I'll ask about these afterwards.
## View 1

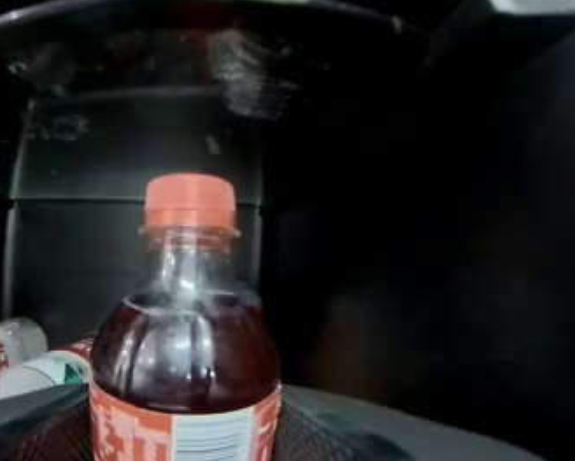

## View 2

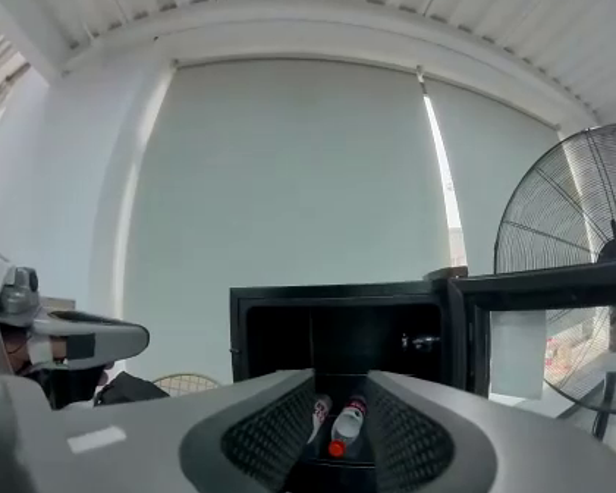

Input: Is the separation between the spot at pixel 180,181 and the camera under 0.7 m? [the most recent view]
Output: nope
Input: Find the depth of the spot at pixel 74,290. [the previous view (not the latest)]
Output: 0.212 m
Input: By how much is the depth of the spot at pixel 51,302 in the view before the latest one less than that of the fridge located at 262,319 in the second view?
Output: 0.226 m
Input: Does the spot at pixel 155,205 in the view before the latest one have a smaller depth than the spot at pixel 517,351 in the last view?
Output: yep
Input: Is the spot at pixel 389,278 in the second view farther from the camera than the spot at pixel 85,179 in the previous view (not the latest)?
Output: yep
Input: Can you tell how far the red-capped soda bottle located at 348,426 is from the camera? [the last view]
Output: 0.453 m
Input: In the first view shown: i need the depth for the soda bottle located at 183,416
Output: 0.052 m
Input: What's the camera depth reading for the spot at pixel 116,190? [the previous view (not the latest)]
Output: 0.240 m
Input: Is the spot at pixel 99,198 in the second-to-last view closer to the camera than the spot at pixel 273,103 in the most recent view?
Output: yep
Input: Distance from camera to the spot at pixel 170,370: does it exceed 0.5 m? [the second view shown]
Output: yep
